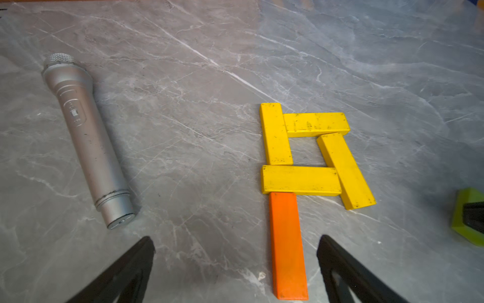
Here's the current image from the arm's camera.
the depth at the orange block? No need to be exact.
It's 17 centimetres away.
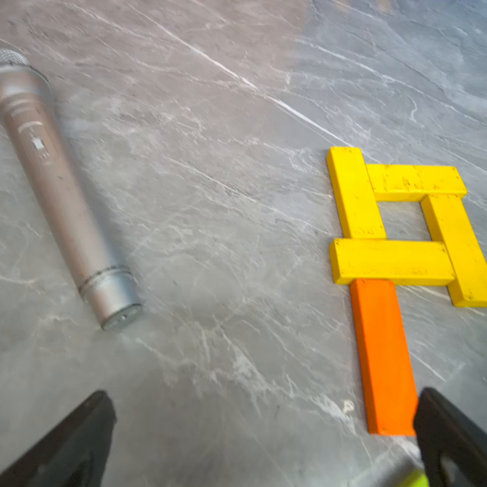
the depth at the microphone? No need to be exact.
It's 21 centimetres away.
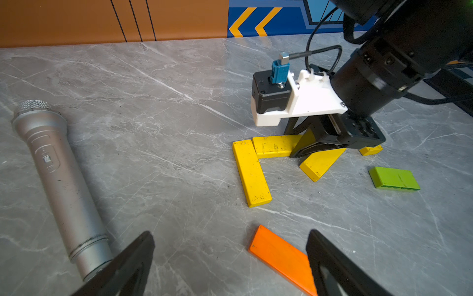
the depth at the microphone? No need to be exact.
It's 18 centimetres away.
